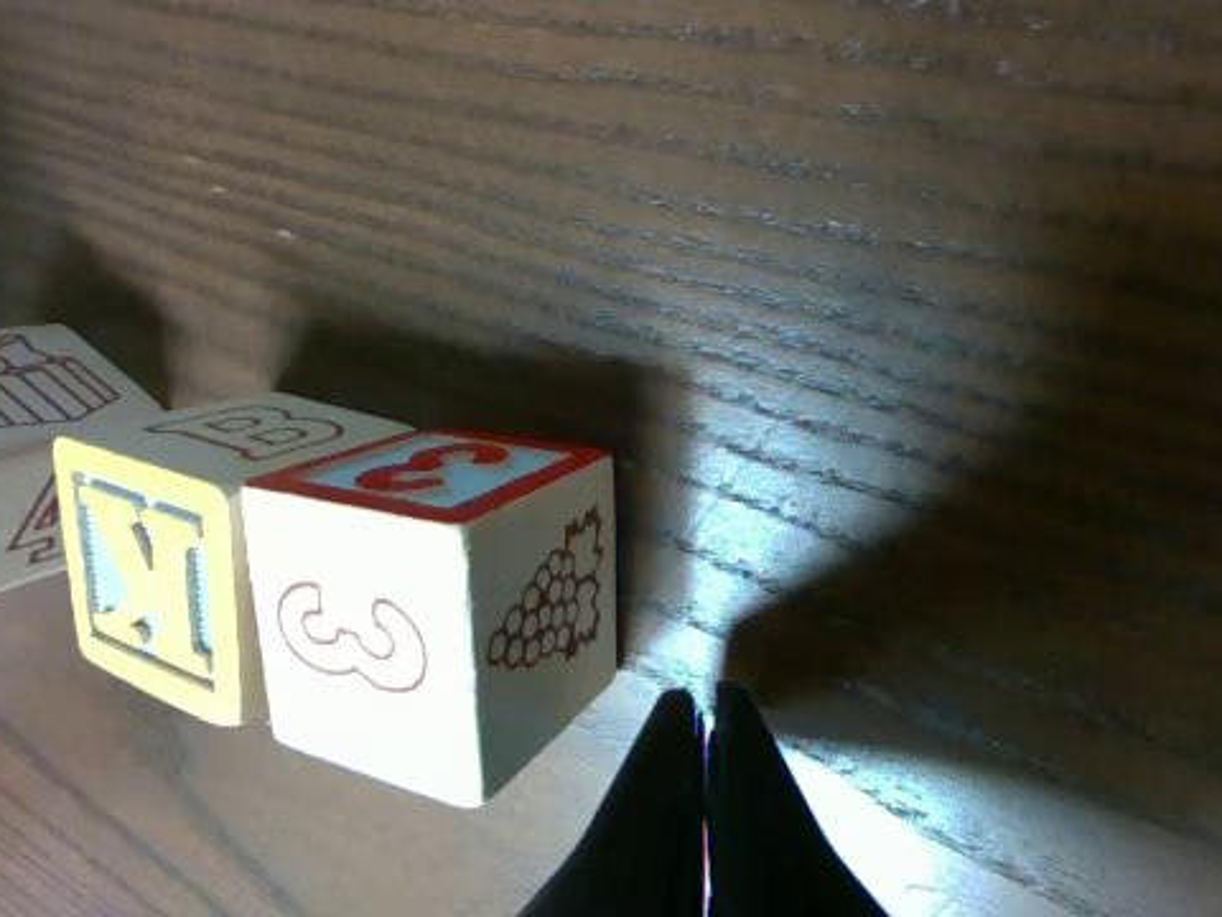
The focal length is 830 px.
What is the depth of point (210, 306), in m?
0.124
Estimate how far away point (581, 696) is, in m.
0.099
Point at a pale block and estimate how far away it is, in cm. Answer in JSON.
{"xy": [428, 538], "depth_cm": 7.7}
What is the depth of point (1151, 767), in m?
0.084
